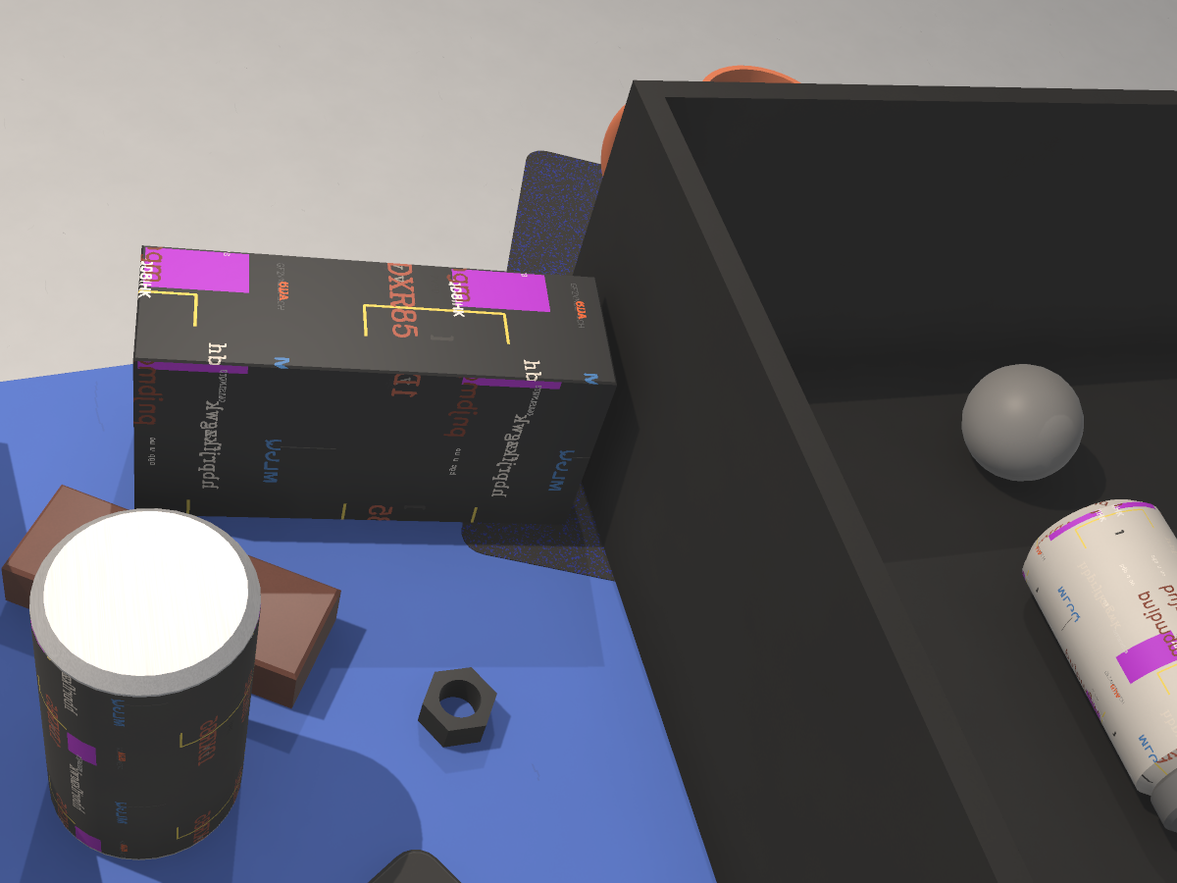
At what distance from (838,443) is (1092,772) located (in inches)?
7.46

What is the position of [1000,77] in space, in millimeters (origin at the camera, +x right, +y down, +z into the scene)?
(623, -549, 2164)

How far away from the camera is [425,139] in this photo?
1760 millimetres

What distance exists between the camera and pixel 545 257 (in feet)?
2.42

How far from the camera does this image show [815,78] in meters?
2.05

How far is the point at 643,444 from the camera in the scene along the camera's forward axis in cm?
57.7

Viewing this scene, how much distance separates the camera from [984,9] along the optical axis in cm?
228.5

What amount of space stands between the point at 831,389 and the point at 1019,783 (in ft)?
0.71

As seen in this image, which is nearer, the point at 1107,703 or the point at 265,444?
the point at 265,444

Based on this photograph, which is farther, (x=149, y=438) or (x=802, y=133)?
(x=802, y=133)

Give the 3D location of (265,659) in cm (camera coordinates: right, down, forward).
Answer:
(-11.9, 8.0, 52.9)

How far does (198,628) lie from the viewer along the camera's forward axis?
0.42m

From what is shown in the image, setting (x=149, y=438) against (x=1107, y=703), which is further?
(x=1107, y=703)

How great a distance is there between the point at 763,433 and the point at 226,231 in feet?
3.99

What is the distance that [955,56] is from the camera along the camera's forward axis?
2174 mm

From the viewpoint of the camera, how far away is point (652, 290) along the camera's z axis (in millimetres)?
558

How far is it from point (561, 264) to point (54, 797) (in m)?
0.37
